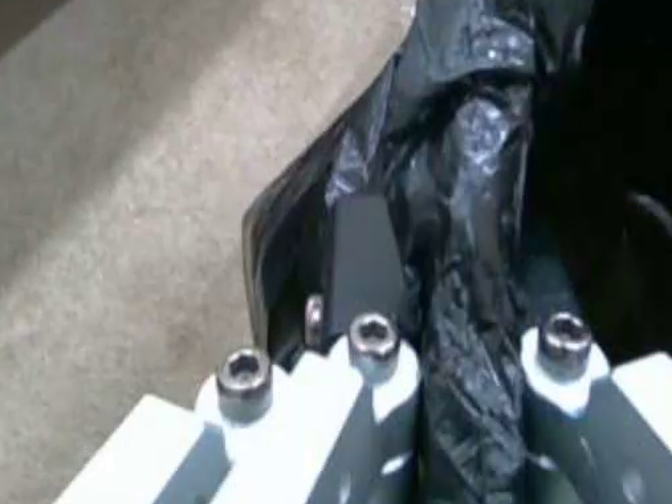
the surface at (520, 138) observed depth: 11 cm.
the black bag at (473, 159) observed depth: 11 cm.
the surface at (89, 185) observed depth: 55 cm.
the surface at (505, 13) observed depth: 12 cm.
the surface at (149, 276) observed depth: 51 cm.
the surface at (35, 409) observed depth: 45 cm.
